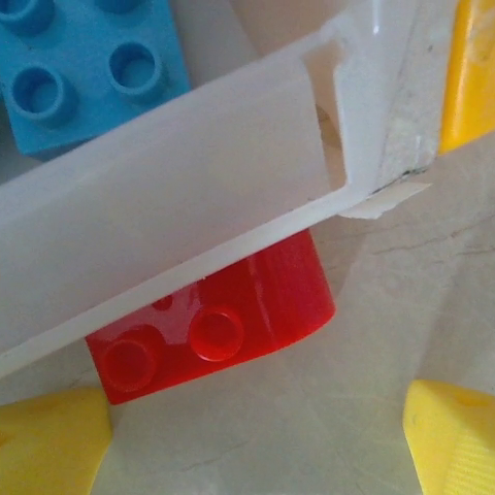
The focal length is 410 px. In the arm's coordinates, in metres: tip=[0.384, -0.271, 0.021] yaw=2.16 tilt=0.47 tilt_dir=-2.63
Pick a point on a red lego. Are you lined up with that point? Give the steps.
Red lego: pixel (269, 299)
Going straight down, the gripper lands at: (254, 401)
Offset right in the picture ≈ 0.001 m
Offset up in the picture ≈ 0.026 m
Picture right, in the arm's axes = (cos(yaw), sin(yaw)) = (cos(2.16), sin(2.16)) = (-0.556, 0.831)
Picture up, in the arm's axes = (-sin(yaw), cos(yaw)) = (-0.831, -0.556)
Move = offset right · picture right + offset up · picture up = 0.001 · (-0.556, 0.831) + 0.026 · (-0.831, -0.556) = (-0.022, -0.014) m
New position = tip + move = (0.384, -0.271) + (-0.022, -0.014) = (0.362, -0.285) m
Length of the move = √((-0.022)² + (-0.014)²) = 0.026 m
Lined up (within 0.02 m)? 0.026 ≥ 0.02, so no
